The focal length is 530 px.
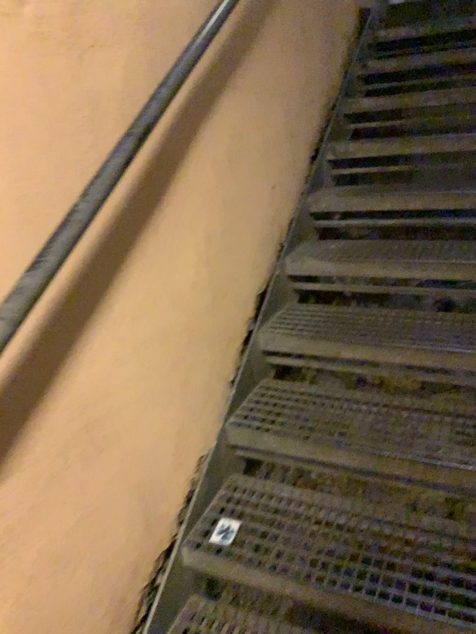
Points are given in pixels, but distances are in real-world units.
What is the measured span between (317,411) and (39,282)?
98 cm

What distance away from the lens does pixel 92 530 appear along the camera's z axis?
3.56 ft

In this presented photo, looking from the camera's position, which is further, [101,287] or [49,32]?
[101,287]

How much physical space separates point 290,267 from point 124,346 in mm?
835

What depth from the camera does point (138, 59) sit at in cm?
119

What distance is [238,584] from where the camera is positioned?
143 centimetres

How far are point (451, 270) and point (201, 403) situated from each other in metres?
0.89

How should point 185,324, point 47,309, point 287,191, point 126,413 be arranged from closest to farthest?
point 47,309 < point 126,413 < point 185,324 < point 287,191

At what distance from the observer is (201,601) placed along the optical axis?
140 centimetres

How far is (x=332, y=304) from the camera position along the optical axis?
1867 millimetres

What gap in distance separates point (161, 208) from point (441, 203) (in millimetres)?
1122

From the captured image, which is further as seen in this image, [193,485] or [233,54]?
[233,54]

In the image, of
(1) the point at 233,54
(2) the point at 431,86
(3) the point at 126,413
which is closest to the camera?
(3) the point at 126,413

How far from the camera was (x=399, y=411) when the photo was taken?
1.66 m

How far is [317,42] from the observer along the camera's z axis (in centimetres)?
235

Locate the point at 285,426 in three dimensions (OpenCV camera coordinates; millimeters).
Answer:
(137, 331, 1512)

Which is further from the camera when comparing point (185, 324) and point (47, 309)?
point (185, 324)

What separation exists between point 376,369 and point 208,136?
2.74 feet

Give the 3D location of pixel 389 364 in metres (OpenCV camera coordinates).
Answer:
(0.44, 0.16, 1.53)

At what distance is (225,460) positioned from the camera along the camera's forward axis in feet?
4.84

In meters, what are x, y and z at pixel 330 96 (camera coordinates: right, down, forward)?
(0.45, -1.03, 2.56)

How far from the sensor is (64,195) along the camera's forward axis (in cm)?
98

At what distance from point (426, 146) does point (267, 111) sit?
26.3 inches
